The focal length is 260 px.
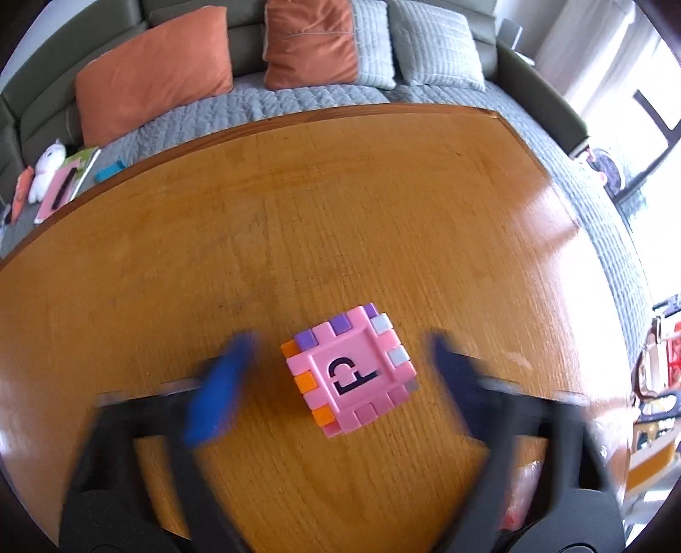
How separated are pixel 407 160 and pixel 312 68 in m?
0.630

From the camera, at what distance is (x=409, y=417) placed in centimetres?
11.6

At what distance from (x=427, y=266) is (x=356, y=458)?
0.368 ft

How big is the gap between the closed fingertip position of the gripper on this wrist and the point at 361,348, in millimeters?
43

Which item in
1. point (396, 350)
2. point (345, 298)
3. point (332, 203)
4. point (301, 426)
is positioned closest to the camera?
point (396, 350)

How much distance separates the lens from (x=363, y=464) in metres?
0.105

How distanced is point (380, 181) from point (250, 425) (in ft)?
0.540

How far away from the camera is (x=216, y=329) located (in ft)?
0.403

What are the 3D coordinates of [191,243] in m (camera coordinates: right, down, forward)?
(-0.089, -0.016, 0.138)

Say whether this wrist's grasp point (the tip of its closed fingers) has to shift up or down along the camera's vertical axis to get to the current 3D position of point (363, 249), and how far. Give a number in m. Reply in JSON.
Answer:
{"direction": "up", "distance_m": 0.047}

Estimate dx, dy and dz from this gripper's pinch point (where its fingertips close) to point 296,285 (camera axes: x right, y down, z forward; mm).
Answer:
(-24, -28, 5)

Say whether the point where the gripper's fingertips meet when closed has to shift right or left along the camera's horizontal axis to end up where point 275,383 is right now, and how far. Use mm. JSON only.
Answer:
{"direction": "left", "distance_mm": 32}

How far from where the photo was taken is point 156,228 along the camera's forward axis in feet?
0.458

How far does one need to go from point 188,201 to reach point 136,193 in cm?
5.5

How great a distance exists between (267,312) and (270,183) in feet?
0.274

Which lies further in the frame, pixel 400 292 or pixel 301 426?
pixel 400 292

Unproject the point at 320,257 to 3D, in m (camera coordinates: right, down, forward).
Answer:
(-0.012, -0.007, 0.143)

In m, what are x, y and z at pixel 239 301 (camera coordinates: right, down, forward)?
(-0.053, 0.016, 0.130)

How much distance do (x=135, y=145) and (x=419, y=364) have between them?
2.757 ft

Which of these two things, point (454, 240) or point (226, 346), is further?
point (454, 240)

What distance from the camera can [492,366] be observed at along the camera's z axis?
0.129m

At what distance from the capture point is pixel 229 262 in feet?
0.449

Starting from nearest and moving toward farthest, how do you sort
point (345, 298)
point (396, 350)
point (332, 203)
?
point (396, 350)
point (345, 298)
point (332, 203)

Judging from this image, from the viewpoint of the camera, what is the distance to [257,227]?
0.481 feet

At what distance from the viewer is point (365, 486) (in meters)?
0.100

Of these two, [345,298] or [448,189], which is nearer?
[345,298]

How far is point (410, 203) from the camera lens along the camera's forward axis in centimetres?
16.4
